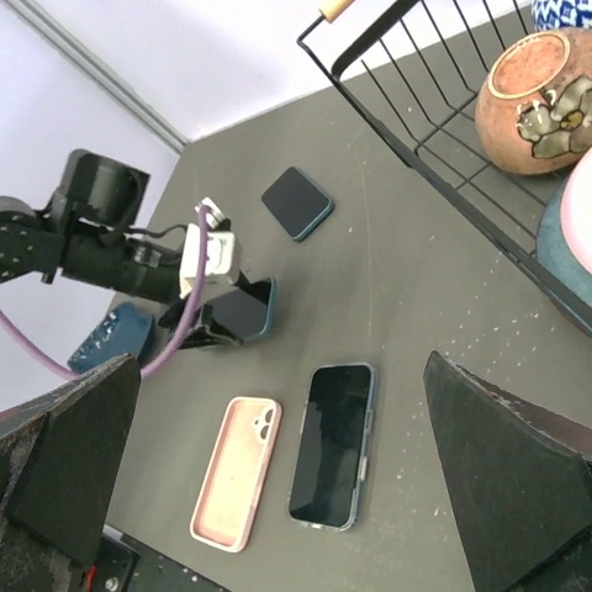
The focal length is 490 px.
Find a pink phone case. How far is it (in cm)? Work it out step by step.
Pixel: (221, 524)
Edges: (214, 546), (259, 399)
Size in pixels = sqrt((259 - 214)^2 + (546 - 399)^2) = 154 px
Physical size: about 15.4 cm
Distance = focal length * physical size / size in pixels = 490 * 15.4 / 154 = 49.0 cm
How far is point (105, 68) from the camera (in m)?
0.934
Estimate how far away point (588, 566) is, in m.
0.070
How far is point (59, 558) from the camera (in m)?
0.098
